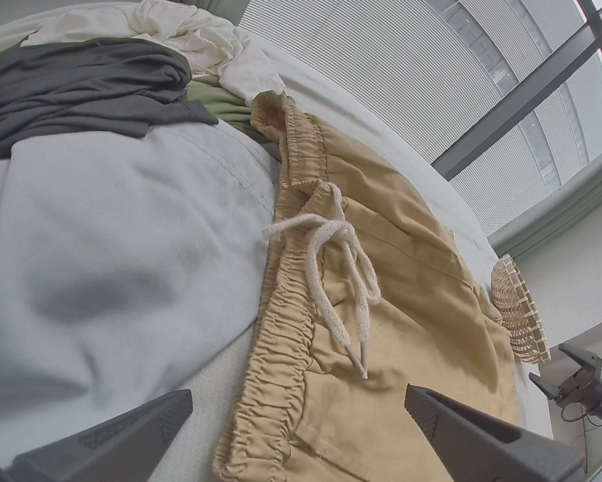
Determine whether point x=120, y=255 is positioned farther from the camera than point x=178, y=120.
A: Yes
B: No
Answer: B: No
Determine whether point x=129, y=167 is positioned farther from the camera than point x=313, y=327.
A: Yes
B: No
Answer: B: No
Determine whether point x=352, y=481 is positioned farther from the camera than point x=399, y=95.
A: No
B: Yes
Answer: A: No
